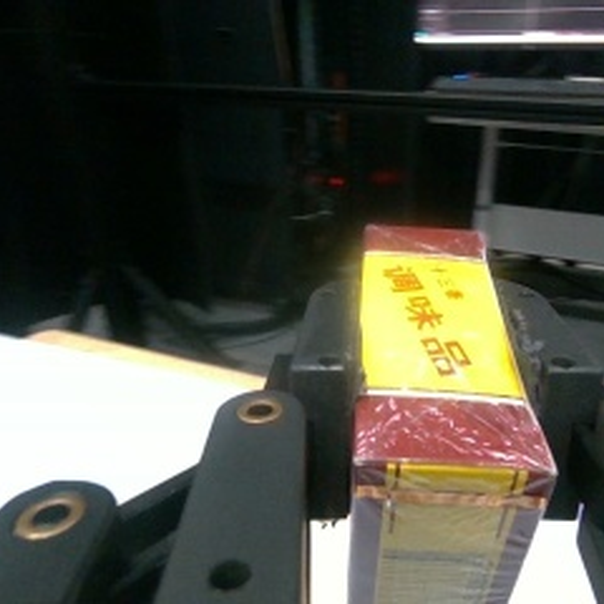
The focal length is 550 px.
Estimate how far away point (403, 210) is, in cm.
177.4
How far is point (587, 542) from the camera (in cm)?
7.3
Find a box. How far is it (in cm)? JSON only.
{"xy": [454, 469], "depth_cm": 6.4}
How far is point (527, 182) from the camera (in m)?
1.81
